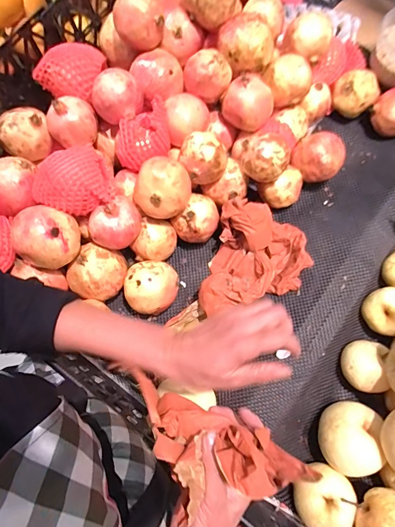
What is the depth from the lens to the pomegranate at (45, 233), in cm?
50.3
